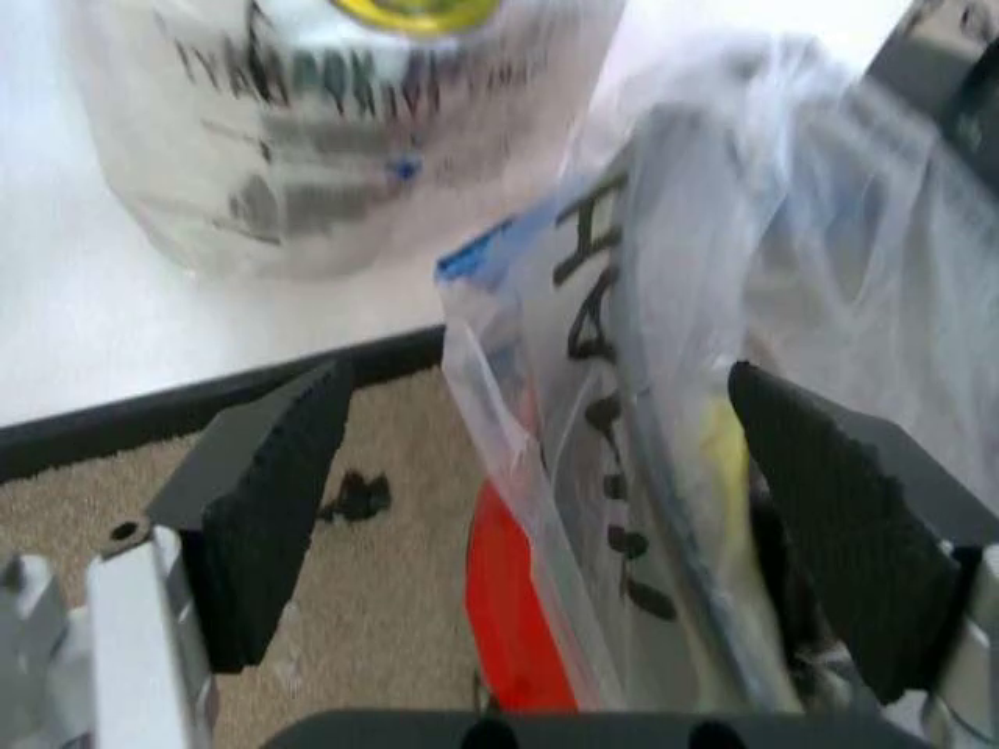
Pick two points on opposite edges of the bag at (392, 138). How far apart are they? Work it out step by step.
True size ≈ 30.9 cm
Opposite edges: (95, 138), (567, 138)
Apparent size = 567 − 95 = 472 px
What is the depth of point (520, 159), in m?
0.40
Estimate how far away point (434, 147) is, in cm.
31.8
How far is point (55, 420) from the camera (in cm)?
40.2
